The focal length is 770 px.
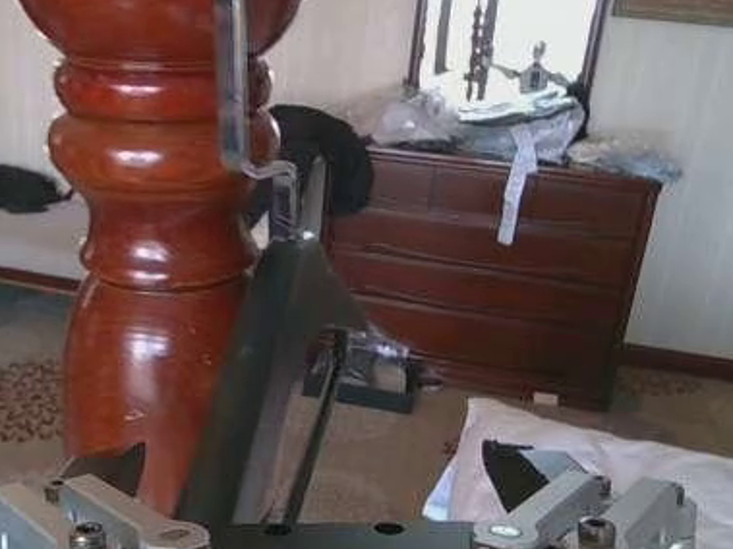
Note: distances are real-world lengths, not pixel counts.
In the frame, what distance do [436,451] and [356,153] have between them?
1.087 metres

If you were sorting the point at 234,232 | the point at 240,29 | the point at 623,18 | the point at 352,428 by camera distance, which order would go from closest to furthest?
the point at 240,29 → the point at 234,232 → the point at 352,428 → the point at 623,18

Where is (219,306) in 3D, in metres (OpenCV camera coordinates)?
(-0.049, 0.011, 0.251)

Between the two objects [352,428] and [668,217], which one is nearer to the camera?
[352,428]

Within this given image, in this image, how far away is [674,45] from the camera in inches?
120.80

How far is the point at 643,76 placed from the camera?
3.115m

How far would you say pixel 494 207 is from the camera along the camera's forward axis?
285.0 cm

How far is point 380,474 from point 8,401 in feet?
4.213

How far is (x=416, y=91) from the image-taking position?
118.76 inches

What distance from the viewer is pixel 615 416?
3.001 m

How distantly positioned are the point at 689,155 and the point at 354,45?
140.5 centimetres

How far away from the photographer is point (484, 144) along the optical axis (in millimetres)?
2848

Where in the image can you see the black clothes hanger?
(285,370)

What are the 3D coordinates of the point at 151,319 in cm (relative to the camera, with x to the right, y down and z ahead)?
(-7.0, 1.5, 24.3)

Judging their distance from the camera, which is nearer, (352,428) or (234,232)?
(234,232)

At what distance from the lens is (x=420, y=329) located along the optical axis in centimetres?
303.2

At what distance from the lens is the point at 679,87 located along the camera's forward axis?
10.215 ft

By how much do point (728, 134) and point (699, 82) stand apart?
23.7 cm
